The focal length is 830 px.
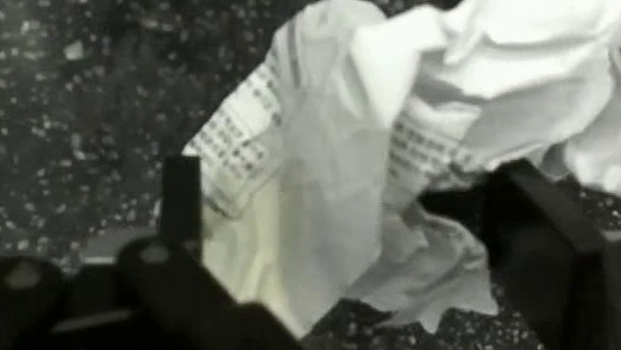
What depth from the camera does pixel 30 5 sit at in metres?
0.151

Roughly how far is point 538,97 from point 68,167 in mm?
92

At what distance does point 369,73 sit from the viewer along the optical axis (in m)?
0.139

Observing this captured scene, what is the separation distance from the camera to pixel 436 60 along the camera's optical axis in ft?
0.473

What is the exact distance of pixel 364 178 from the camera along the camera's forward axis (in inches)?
5.63

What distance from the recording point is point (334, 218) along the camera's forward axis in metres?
0.148

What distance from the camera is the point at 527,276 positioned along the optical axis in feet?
0.513

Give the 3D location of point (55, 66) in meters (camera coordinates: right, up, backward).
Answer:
(-0.050, 0.021, -0.158)

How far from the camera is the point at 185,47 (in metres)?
0.163

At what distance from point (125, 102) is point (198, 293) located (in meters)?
0.066

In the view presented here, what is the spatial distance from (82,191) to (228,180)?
34mm

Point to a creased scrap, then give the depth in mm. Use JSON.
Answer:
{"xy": [329, 128], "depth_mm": 144}

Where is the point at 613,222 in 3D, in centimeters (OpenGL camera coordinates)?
(6.9, -1.0, -20.7)

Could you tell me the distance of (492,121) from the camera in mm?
153
